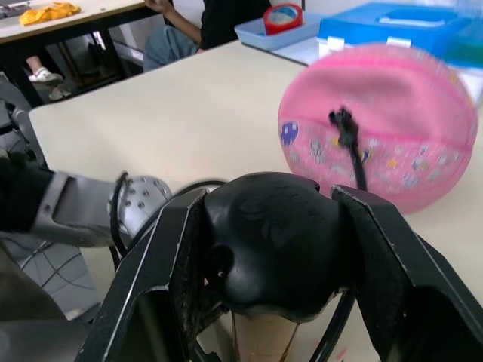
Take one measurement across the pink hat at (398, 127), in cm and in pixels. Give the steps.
Real span: about 16.6 cm
Edge pixels: (281, 101), (472, 144)
Apparent span = sqrt((472 - 281)^2 + (144 - 101)^2) = 196 px
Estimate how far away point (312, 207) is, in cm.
7.8
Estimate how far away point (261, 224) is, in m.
0.074
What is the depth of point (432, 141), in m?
0.213
